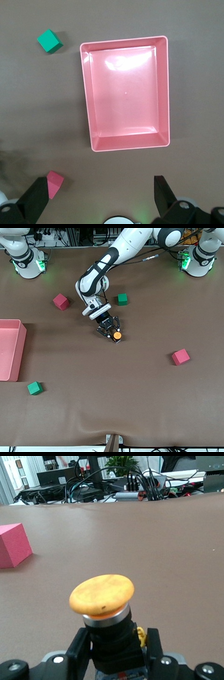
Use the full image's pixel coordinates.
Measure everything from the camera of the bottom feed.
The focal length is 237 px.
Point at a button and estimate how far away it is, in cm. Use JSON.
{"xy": [102, 595], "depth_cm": 13.2}
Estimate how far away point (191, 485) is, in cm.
76.6
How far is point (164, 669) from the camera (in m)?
0.11
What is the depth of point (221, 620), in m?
0.21
